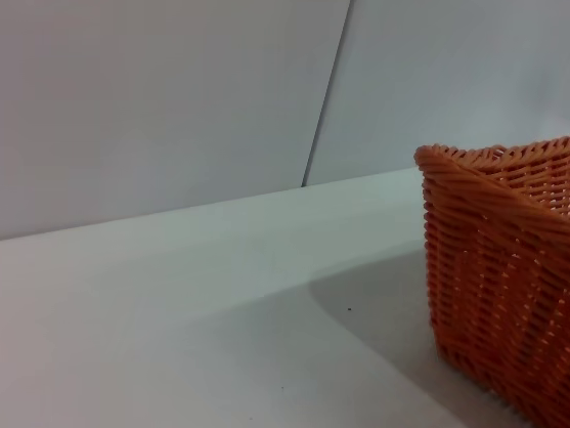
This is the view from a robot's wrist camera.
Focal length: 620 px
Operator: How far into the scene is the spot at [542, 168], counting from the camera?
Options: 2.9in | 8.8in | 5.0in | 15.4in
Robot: 15.4in
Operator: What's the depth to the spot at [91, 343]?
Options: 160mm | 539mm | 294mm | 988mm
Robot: 294mm
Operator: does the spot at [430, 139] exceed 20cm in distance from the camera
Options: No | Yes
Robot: Yes
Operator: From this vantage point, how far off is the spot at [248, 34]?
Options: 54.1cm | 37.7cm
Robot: 37.7cm
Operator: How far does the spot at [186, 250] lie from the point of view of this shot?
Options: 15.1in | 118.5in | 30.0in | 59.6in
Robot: 15.1in
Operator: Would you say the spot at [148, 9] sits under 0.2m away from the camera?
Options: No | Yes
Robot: No
